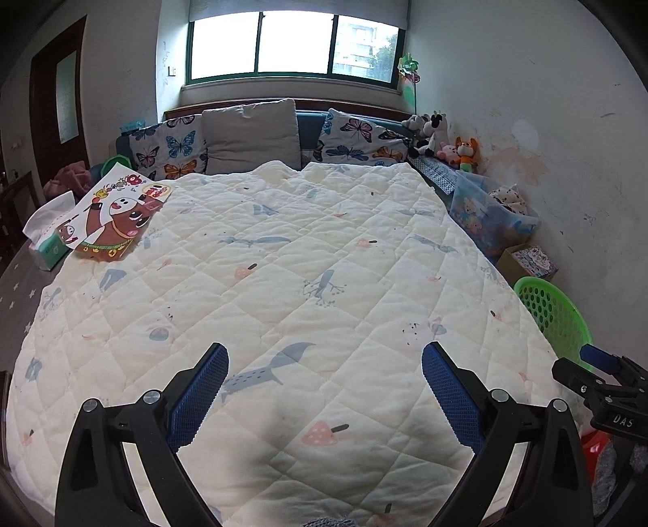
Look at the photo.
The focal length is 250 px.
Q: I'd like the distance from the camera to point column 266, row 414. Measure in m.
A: About 0.182 m.
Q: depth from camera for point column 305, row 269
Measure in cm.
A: About 31.6 cm.
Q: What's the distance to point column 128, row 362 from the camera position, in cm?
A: About 19.0 cm.
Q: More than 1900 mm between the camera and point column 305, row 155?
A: No.
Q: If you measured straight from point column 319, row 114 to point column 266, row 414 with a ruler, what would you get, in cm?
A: About 169.4 cm.
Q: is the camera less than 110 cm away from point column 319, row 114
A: No.
